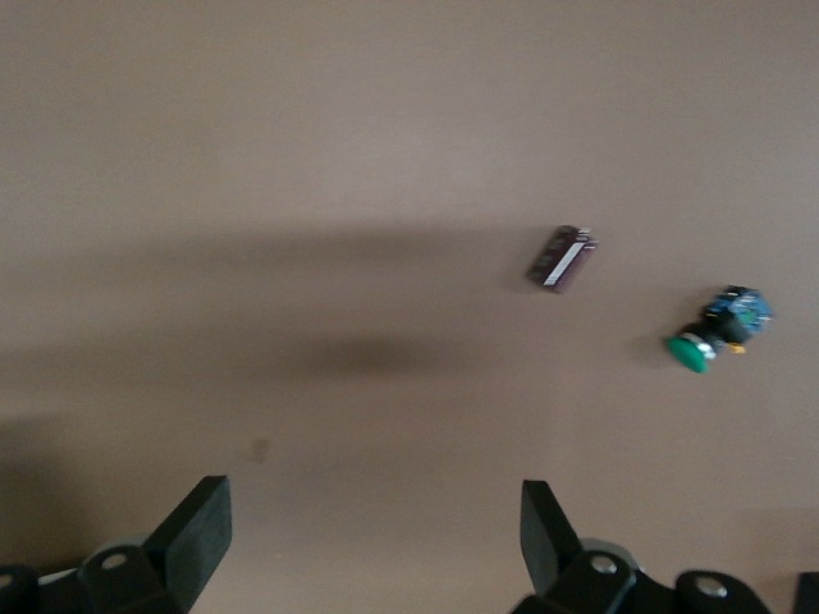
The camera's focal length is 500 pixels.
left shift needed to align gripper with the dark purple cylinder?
No
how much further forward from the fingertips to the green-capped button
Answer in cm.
Moving straight along its axis, the tool tip reaches the level of the green-capped button after 25.4 centimetres.
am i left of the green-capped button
Yes
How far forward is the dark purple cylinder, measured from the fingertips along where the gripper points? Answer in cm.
In the gripper's forward direction, the gap from the tips to the dark purple cylinder measures 24.4 centimetres.
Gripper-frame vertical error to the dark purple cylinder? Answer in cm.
Aligning the fingers with the dark purple cylinder, as seen in the wrist camera, takes a vertical move of 7.2 centimetres up.
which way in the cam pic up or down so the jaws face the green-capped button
Seen from the hand camera, aiming at the green-capped button calls for a shift up.
